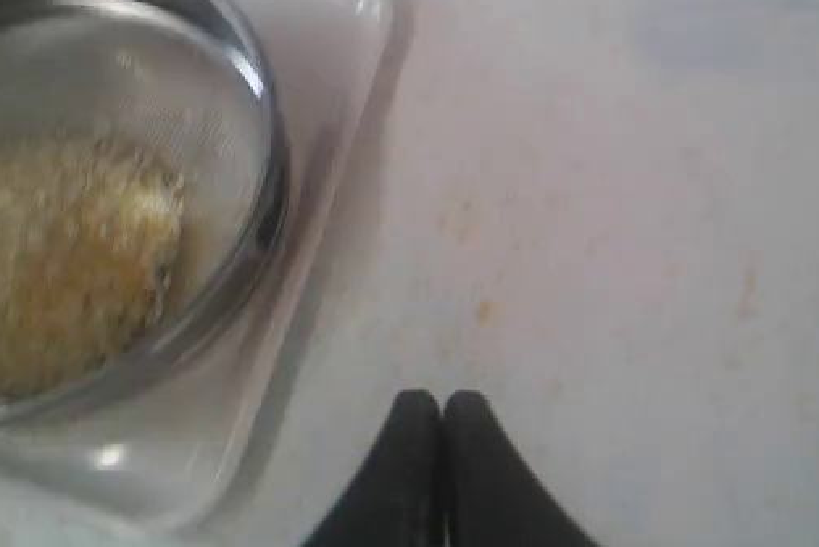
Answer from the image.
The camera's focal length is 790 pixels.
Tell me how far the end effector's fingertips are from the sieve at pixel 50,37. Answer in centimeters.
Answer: around 30.6 centimeters
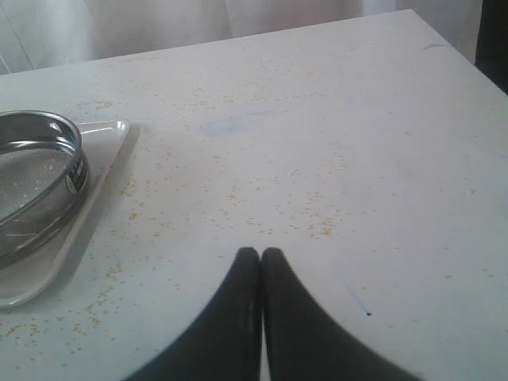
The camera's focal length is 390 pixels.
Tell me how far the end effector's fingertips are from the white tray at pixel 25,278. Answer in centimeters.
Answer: around 28.2 centimeters
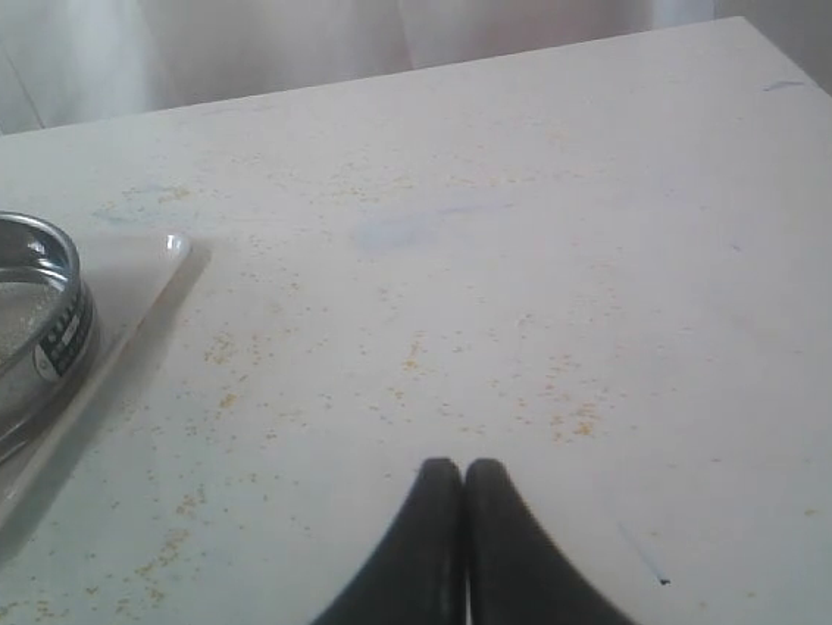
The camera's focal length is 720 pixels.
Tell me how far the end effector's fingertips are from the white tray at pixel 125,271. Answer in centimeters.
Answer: around 41.3 centimeters
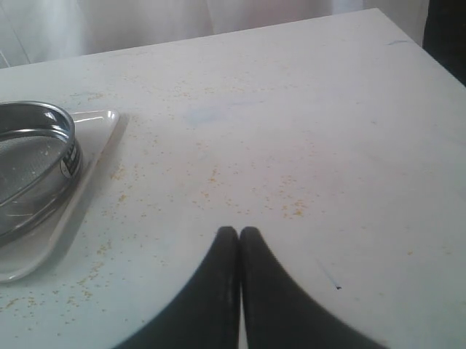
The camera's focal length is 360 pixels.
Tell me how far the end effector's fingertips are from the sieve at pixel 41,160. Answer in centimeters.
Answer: around 38.1 centimeters
